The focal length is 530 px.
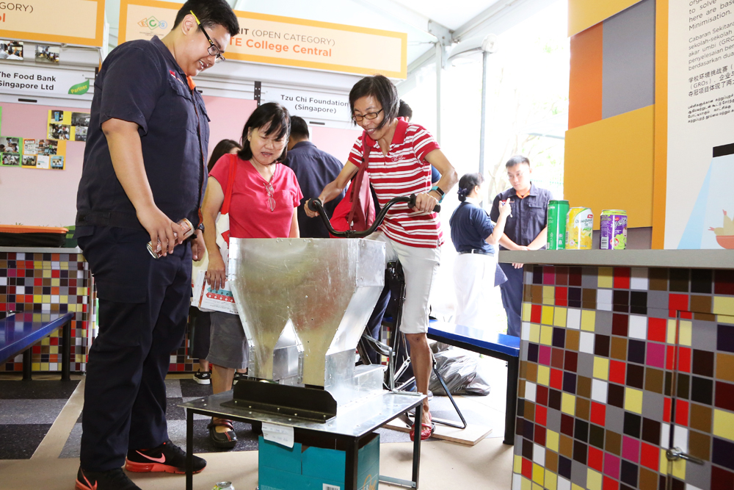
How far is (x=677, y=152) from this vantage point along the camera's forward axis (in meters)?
1.64

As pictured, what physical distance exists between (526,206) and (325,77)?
182 cm

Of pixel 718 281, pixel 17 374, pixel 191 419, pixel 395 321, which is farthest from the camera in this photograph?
pixel 17 374

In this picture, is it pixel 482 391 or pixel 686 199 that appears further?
pixel 482 391

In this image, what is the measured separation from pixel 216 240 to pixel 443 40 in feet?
14.7

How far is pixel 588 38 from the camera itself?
2.01 metres

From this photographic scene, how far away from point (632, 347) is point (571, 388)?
180 mm

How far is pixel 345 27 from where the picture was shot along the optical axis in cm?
389

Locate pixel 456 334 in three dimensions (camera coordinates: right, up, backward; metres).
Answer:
(0.44, -0.45, -2.63)

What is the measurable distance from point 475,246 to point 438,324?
124cm

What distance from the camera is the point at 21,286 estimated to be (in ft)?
10.9

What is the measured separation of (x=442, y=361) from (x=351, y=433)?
2.07 m

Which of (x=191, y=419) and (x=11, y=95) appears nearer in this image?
(x=191, y=419)

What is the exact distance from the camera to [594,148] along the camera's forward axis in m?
1.96

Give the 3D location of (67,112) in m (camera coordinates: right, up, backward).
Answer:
(-2.21, 0.98, -3.91)

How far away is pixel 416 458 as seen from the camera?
1.74 metres

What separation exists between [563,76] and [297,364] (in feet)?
29.5

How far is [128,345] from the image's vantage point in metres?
1.57

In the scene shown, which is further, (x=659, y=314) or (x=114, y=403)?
(x=114, y=403)

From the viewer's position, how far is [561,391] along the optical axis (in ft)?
4.00

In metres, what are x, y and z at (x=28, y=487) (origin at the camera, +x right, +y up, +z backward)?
(-1.11, -0.80, -1.74)

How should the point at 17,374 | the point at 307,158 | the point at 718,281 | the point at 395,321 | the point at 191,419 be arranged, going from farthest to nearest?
the point at 17,374, the point at 307,158, the point at 395,321, the point at 191,419, the point at 718,281

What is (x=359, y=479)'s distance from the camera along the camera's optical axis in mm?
1416
